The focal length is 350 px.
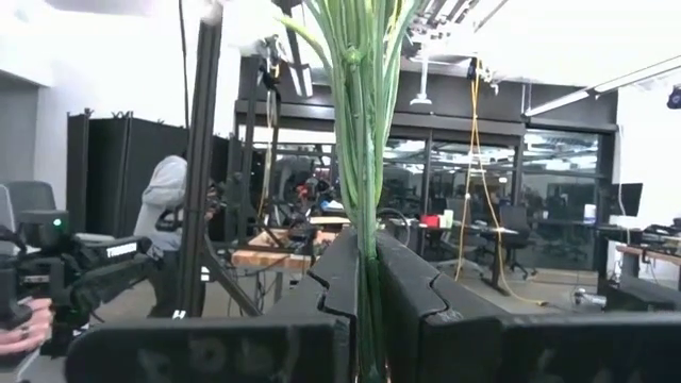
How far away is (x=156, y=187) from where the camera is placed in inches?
70.77

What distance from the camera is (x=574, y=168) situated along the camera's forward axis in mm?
4912

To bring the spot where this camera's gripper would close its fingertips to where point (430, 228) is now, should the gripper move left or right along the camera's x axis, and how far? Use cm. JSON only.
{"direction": "right", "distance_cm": 113.9}

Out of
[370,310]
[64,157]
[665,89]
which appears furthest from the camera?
[665,89]

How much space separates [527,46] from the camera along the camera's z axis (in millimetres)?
3714

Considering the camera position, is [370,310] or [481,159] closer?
[370,310]

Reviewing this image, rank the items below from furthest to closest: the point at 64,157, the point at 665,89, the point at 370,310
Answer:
the point at 665,89, the point at 64,157, the point at 370,310

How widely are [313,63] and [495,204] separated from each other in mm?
3238

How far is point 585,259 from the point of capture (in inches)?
189.48

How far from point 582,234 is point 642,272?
68.15 inches

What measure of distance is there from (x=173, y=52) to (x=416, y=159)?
3356 millimetres

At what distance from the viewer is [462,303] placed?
0.203ft

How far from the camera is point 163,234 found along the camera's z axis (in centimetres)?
167.1

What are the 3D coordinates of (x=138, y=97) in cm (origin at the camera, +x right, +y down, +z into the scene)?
(-216.1, -98.2, 370.6)

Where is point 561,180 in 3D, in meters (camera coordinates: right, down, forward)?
(3.192, -0.113, 4.919)

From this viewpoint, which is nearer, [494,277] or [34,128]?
[34,128]

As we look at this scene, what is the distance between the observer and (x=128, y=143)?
11.126 feet

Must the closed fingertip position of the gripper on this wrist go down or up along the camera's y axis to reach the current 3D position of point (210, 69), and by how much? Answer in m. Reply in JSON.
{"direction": "up", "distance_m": 0.254}

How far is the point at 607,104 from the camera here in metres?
4.880

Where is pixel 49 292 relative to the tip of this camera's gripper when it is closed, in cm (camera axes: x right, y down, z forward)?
(-53.8, 17.1, 51.4)

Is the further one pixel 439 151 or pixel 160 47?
pixel 439 151

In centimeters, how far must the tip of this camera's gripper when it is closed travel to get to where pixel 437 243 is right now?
481.4

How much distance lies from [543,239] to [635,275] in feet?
5.533

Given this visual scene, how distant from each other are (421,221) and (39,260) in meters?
4.141

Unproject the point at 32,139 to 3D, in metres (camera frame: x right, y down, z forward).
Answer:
(-3.358, -0.528, 3.744)

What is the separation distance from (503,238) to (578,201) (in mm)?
1271

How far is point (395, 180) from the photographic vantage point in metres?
5.010
